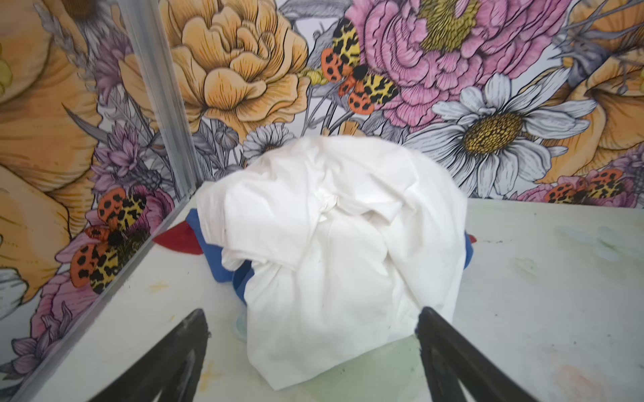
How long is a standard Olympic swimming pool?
A standard Olympic swimming pool is 50 meters long.
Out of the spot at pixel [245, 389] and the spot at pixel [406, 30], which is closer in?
The spot at pixel [245, 389].
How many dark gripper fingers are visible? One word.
Two
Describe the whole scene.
A crumpled white cloth is draped over something with blue and red parts sticking out, on a pale surface. Behind it are panels printed with large orange, pink and white flowers and spotted butterflies. Two dark, blurry gripper fingers reach in from the bottom edge.
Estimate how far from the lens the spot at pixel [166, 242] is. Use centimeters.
Roughly 35.9 cm.
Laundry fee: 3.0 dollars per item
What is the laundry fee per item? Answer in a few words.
3.0 dollars
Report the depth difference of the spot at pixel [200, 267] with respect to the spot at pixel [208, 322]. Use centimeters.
Roughly 5.9 cm.
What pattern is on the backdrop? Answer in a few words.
Large colorful flowers
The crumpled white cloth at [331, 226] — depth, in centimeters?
Roughly 25.6 cm.
